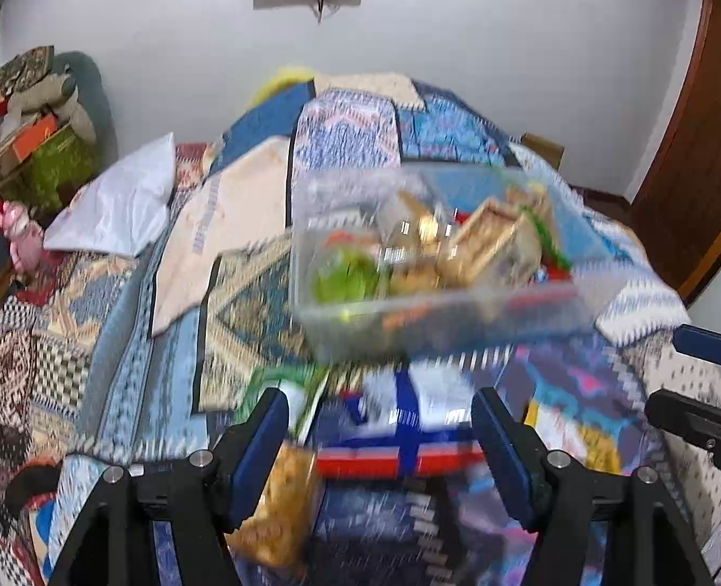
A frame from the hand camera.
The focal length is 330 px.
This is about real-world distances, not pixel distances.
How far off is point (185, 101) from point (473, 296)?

1.500 m

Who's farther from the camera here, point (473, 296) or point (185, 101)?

point (185, 101)

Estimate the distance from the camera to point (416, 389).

0.155 m

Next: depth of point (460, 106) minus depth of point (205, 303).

0.318 m

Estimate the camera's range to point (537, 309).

0.214 m

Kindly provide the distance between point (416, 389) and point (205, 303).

0.210 m

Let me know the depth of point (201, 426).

0.203 m

